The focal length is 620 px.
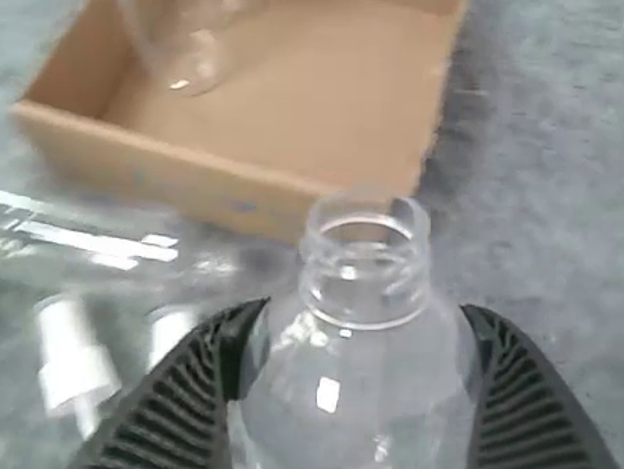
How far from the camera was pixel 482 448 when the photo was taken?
0.091 meters

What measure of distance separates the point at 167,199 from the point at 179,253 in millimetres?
25

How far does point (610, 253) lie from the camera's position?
28.1 centimetres

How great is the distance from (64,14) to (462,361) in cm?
36.5

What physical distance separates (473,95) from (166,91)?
0.165 m

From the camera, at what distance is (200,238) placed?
0.296 m

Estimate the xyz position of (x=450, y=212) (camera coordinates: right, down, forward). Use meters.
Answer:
(0.067, -0.011, 0.296)

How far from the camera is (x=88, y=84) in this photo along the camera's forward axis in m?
0.311

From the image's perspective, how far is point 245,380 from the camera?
0.117 m

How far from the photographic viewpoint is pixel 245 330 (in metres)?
0.121

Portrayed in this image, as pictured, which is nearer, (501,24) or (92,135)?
(92,135)

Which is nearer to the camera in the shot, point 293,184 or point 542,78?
point 293,184

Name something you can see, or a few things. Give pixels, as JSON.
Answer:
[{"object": "upright open-necked bottle", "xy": [362, 302]}]

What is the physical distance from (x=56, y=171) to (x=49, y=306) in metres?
0.065

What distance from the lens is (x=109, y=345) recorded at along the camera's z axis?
0.898 feet

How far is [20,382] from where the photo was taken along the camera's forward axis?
0.890 feet

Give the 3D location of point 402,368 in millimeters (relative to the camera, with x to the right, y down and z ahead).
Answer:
(16, 23, 108)

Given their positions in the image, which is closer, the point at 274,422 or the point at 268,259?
the point at 274,422
